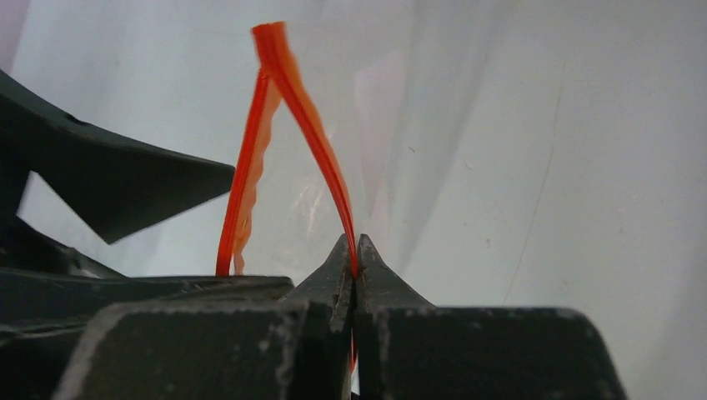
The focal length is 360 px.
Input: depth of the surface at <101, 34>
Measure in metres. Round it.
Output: about 0.45 metres
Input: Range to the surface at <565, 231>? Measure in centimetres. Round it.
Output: about 30 centimetres
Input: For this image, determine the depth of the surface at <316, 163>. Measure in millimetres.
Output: about 366 millimetres
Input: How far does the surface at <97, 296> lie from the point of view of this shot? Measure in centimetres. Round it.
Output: about 10 centimetres
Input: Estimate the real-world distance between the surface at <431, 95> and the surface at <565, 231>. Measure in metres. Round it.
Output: about 0.17 metres
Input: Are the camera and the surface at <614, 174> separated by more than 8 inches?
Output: yes
